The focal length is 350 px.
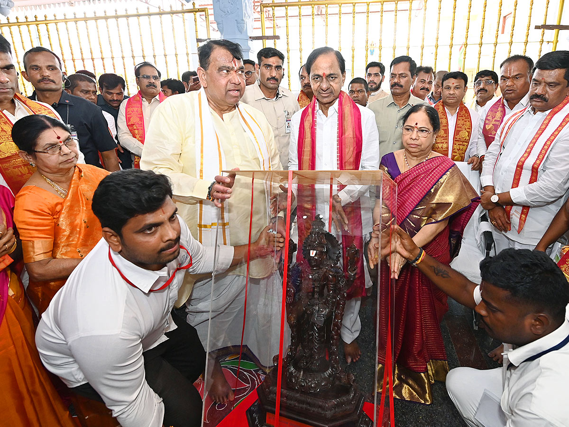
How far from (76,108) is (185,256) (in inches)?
80.8

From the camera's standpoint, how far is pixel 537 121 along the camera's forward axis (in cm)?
237

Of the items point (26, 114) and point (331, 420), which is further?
point (26, 114)

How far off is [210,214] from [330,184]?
2.92 ft

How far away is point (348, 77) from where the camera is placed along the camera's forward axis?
42.3 ft

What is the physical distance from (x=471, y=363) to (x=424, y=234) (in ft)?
3.55

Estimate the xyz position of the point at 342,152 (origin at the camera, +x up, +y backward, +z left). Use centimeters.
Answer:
(44, -256, -42)

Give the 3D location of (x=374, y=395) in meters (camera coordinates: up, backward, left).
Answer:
(-0.75, -1.45, -0.37)

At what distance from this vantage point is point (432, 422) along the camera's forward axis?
6.39 feet

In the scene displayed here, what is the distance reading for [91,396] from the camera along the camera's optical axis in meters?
1.67

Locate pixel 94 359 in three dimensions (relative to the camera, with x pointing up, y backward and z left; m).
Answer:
(-0.56, -1.34, 0.72)

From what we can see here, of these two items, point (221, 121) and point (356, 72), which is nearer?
point (221, 121)

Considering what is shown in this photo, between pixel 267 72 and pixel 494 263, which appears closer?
pixel 494 263

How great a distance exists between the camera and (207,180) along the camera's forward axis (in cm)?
208

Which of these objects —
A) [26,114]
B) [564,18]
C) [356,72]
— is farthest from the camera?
[356,72]

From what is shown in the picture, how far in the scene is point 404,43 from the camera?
1252 centimetres

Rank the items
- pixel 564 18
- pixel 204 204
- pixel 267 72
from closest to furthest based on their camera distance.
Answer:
pixel 204 204 < pixel 267 72 < pixel 564 18

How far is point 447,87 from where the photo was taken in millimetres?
3807

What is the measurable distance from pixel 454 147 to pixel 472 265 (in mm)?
1272

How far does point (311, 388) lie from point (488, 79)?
4.55m

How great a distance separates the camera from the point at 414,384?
6.94ft

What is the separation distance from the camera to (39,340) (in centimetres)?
159

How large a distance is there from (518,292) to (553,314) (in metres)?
0.13
